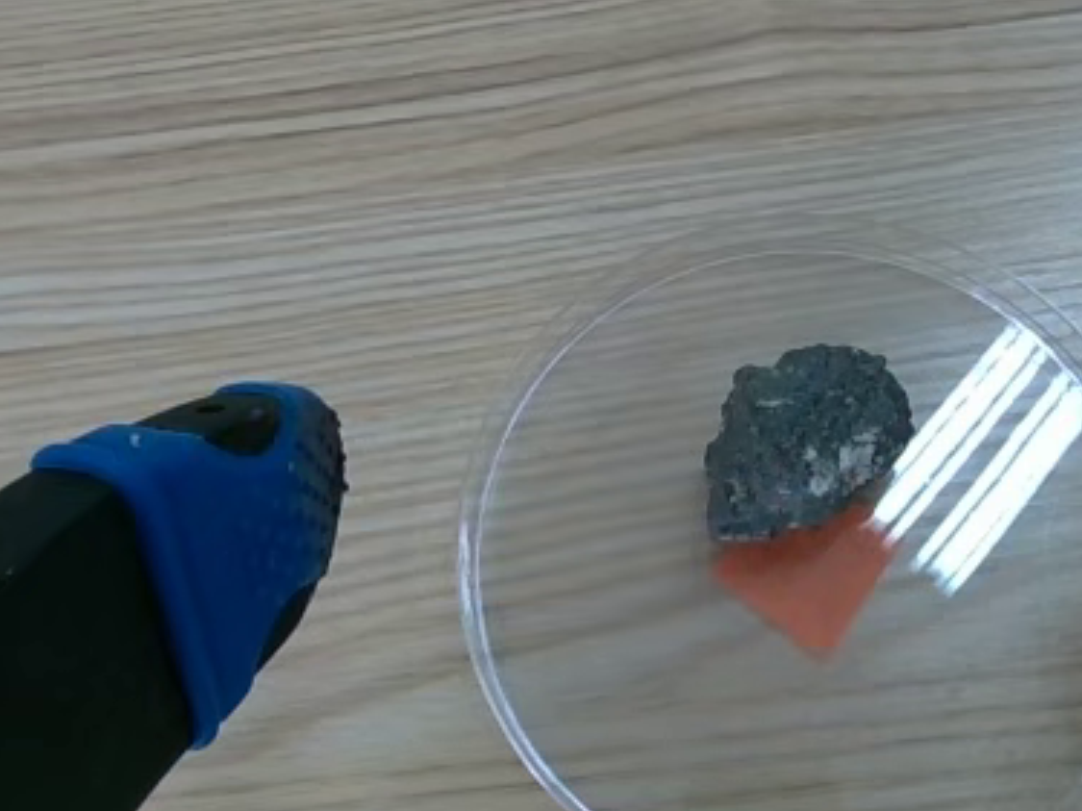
Tell me the width of the rough dark grey mineral in the real world.

Something like 2.9 cm.

